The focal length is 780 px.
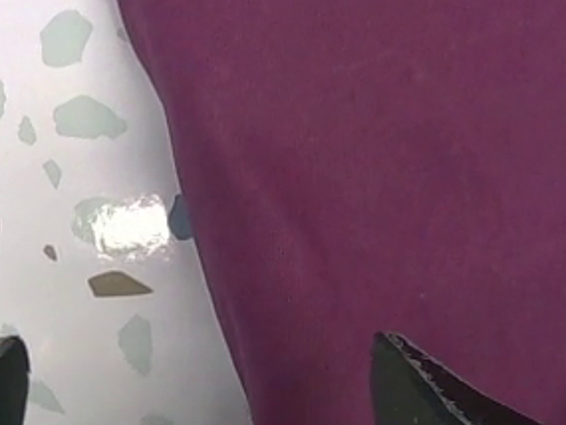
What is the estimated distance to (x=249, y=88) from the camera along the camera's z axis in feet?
0.629

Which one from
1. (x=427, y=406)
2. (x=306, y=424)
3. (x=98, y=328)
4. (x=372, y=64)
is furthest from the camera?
(x=98, y=328)

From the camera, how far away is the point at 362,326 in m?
0.187

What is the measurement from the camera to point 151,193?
0.230 m

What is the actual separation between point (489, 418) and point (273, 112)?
0.108 meters

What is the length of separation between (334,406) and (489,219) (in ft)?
0.207

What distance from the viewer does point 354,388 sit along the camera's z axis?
18.2 centimetres

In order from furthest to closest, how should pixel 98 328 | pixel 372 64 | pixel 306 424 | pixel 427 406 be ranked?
pixel 98 328, pixel 372 64, pixel 306 424, pixel 427 406

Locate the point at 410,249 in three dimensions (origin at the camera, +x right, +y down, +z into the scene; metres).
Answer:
(0.031, 0.009, 0.195)

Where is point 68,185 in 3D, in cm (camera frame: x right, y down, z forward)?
(-6.3, -0.8, 22.5)

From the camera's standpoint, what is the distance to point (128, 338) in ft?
0.730

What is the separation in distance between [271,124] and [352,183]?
25mm

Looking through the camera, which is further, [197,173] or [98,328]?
[98,328]

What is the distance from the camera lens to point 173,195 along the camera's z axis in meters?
0.232

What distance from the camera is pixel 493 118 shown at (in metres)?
0.205

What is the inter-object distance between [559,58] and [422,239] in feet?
0.210

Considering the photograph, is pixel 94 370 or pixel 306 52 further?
pixel 94 370

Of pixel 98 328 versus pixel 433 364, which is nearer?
pixel 433 364

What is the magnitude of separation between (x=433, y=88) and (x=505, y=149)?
2.5cm

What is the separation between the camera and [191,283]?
229mm

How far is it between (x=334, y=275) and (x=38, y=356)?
9.1cm

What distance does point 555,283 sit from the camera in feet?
0.665

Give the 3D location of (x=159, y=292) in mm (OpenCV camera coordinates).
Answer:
(-36, 24, 227)
